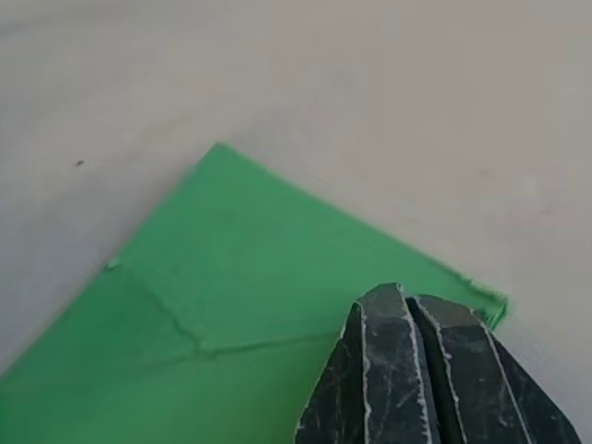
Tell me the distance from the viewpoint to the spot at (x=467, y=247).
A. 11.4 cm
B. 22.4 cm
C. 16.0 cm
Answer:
A
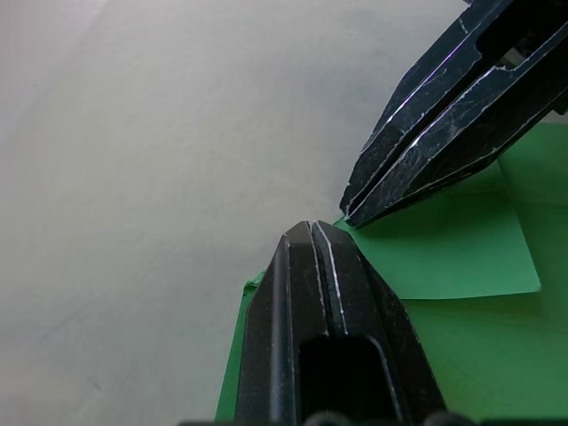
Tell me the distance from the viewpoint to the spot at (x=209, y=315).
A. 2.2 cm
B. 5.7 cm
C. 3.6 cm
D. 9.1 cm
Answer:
D
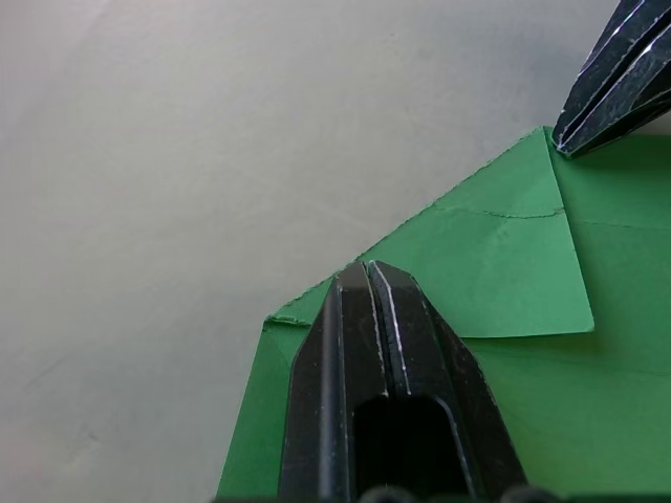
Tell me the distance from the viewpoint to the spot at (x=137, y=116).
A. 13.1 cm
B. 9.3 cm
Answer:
A
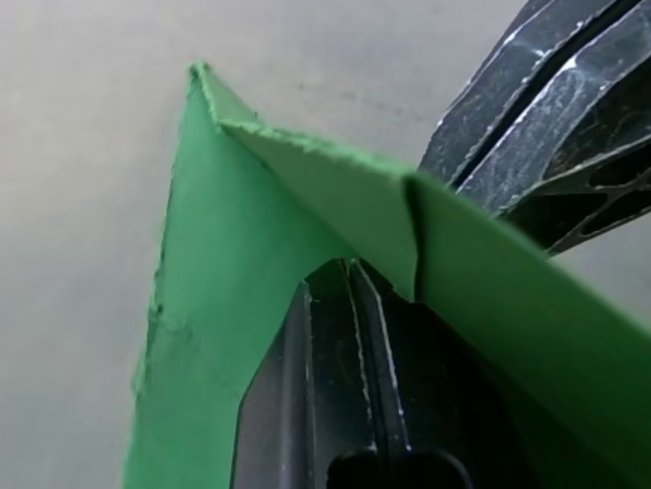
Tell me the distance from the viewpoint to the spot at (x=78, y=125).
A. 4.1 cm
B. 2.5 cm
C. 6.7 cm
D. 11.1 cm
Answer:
D
